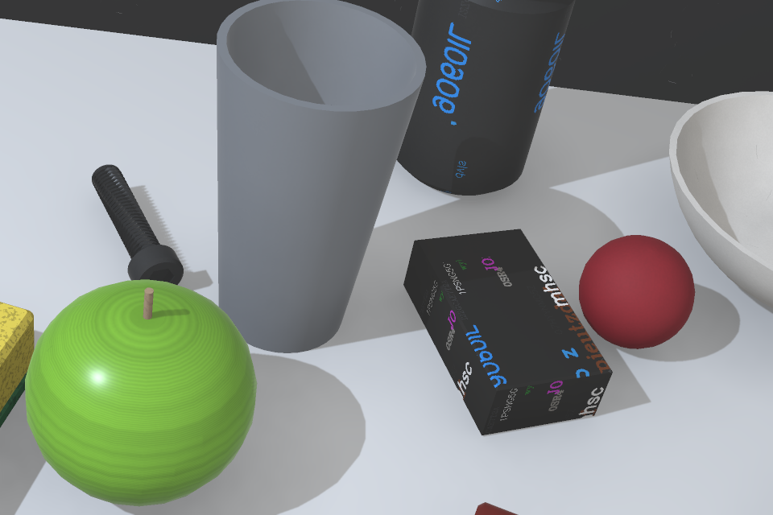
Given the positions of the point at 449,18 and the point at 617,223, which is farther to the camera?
the point at 617,223

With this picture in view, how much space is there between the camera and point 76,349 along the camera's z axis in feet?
1.126

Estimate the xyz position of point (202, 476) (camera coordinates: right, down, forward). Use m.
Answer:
(-0.053, 0.063, 0.355)

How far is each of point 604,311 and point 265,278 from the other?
12.6cm

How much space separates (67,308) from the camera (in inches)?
14.20

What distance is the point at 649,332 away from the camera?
1.463 ft

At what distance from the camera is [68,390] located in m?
0.339

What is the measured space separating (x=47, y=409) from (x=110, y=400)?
2.1 centimetres

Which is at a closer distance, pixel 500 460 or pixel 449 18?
pixel 500 460

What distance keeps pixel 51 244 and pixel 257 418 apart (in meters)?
0.111

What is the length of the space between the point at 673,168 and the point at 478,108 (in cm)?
8.2

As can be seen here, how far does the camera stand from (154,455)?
1.119 ft

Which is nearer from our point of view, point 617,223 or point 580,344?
point 580,344

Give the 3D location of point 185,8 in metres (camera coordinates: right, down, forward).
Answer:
(-0.119, -0.147, 0.726)

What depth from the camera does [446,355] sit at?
1.450 ft

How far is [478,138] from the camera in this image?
497 mm

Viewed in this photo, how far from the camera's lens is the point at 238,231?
40.3 centimetres
